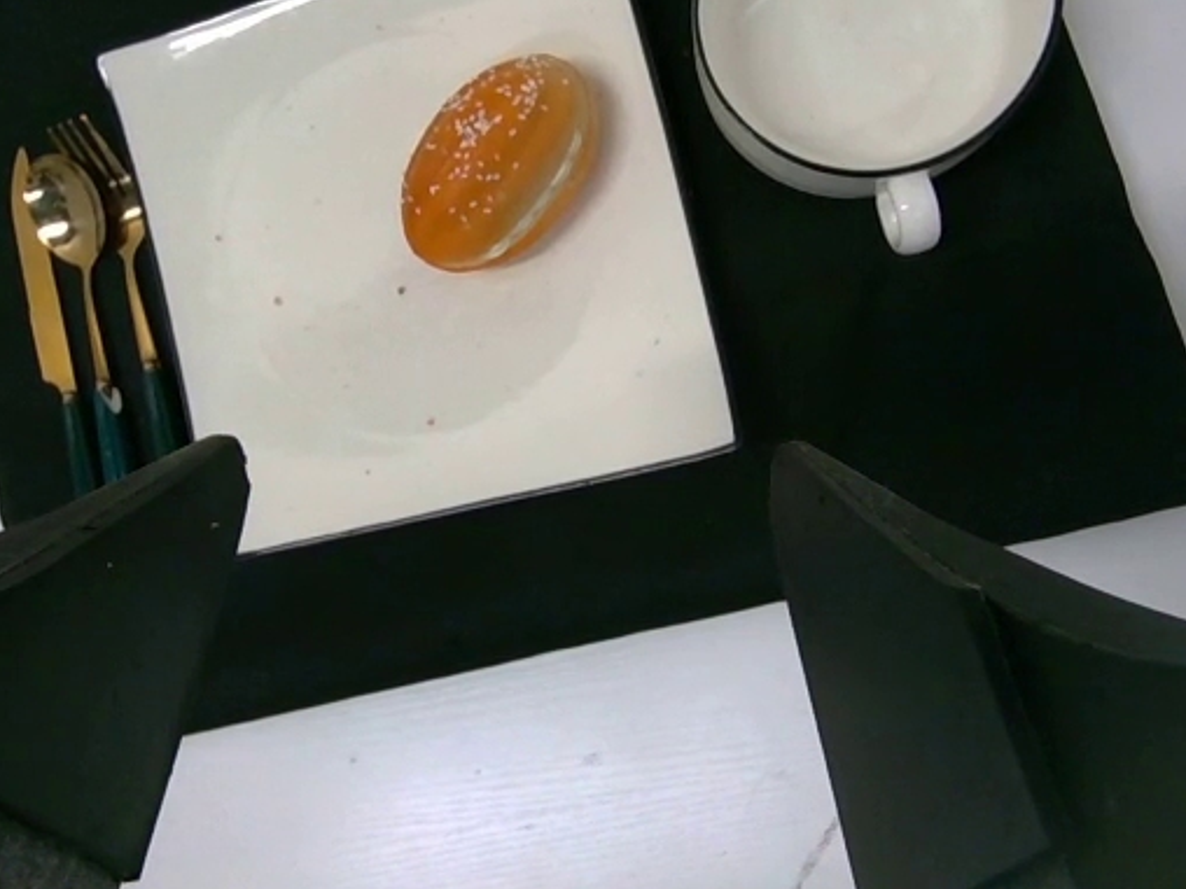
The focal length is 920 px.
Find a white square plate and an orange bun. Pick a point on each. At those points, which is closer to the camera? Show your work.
White square plate: pixel (386, 386), depth ≈ 35.5 cm
Orange bun: pixel (500, 164), depth ≈ 30.3 cm
Depths: 30.3 < 35.5
Answer: orange bun
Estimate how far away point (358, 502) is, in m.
0.35
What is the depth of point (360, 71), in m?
0.36
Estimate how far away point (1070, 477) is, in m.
0.30
